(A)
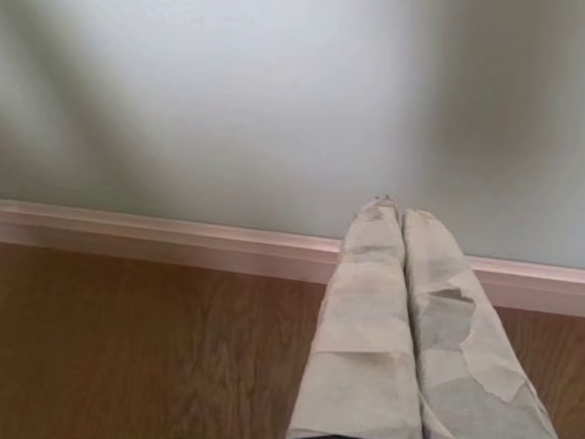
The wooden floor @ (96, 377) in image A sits 27.7 inches from the camera.
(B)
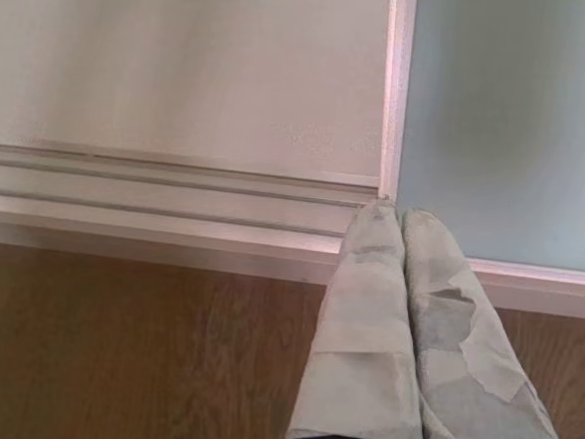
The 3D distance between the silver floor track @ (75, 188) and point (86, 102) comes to 4.7 inches.
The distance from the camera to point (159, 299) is 29.3 inches.
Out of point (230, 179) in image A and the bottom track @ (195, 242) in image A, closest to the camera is point (230, 179) in image A.
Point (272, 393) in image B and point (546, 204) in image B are 13.5 inches apart.
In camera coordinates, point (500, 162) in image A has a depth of 20.0 inches.
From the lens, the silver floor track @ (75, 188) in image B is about 29.4 inches away.
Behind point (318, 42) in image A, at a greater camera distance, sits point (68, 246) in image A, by 13.3 inches.
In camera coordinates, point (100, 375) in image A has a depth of 27.7 inches.
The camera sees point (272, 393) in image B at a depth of 26.8 inches.
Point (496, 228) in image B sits 23.3 inches from the camera.
